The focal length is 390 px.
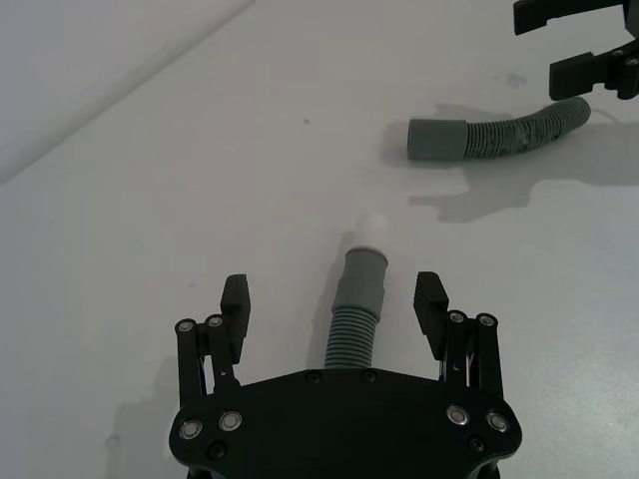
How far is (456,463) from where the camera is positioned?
0.093 m

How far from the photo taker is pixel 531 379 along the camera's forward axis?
0.224 meters

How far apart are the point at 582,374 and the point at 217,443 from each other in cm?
22.0

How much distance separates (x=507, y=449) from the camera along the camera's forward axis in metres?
0.096

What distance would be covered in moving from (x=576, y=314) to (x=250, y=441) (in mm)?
235

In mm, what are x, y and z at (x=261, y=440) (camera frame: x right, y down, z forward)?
(-15, 51, 99)

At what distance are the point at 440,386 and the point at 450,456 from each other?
0.070 feet

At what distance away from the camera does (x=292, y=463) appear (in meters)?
0.094

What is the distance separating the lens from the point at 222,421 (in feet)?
0.343

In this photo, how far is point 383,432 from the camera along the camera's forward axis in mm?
101

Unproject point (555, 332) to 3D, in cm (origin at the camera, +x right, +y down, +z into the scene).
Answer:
(14.7, 5.7, 24.1)

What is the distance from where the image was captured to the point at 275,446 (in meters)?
0.098

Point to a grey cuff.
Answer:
[364, 272]

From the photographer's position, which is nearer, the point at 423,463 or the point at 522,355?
the point at 423,463

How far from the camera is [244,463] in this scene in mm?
94

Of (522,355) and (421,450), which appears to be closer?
(421,450)

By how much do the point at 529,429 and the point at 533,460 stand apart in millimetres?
15
